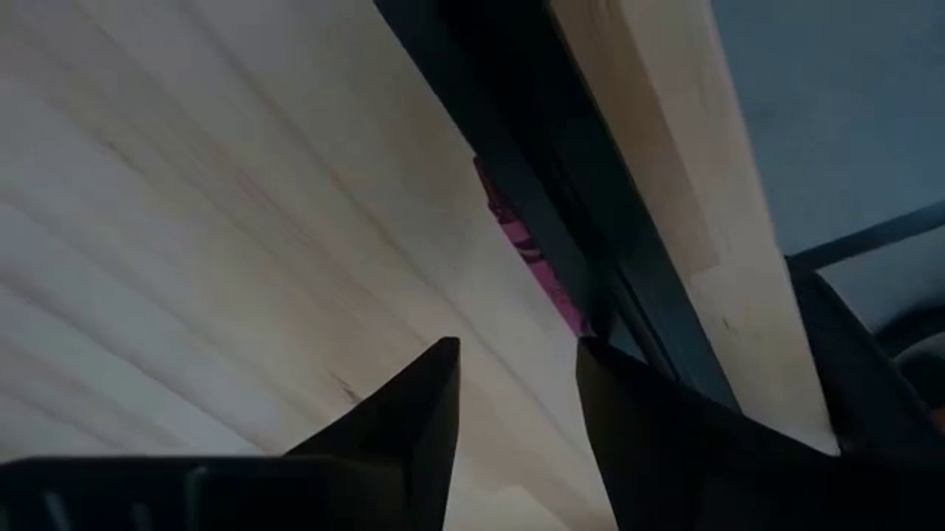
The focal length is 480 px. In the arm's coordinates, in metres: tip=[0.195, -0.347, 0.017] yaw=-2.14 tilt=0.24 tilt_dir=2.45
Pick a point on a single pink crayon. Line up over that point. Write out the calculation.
Single pink crayon: pixel (535, 264)
Where the gripper would land: (521, 299)
Error right in the picture ≈ 0.003 m
Error up in the picture ≈ 0.012 m
Picture right, in the arm's axes = (cos(yaw), sin(yaw)) = (cos(-2.14), sin(-2.14)) = (-0.539, -0.842)
Picture up, in the arm's axes = (-sin(yaw), cos(yaw)) = (0.842, -0.539)
Move = error right * picture right + error up * picture up = 0.003 * (-0.539, -0.842) + 0.012 * (0.842, -0.539) = (0.008, -0.009) m
Target = tip + move = (0.195, -0.347) + (0.008, -0.009) = (0.203, -0.356) m
Length of the move = sqrt(0.008^2 + (-0.009)^2) = 0.012 m
Lined up to begin with (within 0.02 m)? 0.012 < 0.02, so yes
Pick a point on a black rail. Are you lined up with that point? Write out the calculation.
Black rail: pixel (592, 221)
Where the gripper would land: (521, 299)
Error right in the picture ≈ 0.013 m
Error up in the picture ≈ 0.031 m
Picture right, in the arm's axes = (cos(yaw), sin(yaw)) = (cos(-2.14), sin(-2.14)) = (-0.539, -0.842)
Picture up, in the arm's axes = (-sin(yaw), cos(yaw)) = (0.842, -0.539)
Move = error right * picture right + error up * picture up = 0.013 * (-0.539, -0.842) + 0.031 * (0.842, -0.539) = (0.019, -0.028) m
Target = tip + move = (0.195, -0.347) + (0.019, -0.028) = (0.214, -0.375) m
Length of the move = sqrt(0.019^2 + (-0.028)^2) = 0.034 m
Lined up (within 0.02 m)? 0.034 >= 0.02, so no
